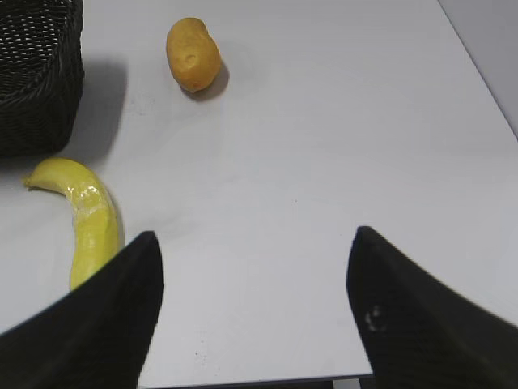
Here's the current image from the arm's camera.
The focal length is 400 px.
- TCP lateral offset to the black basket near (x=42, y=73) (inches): left by 8
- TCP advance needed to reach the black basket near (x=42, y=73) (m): 0.29
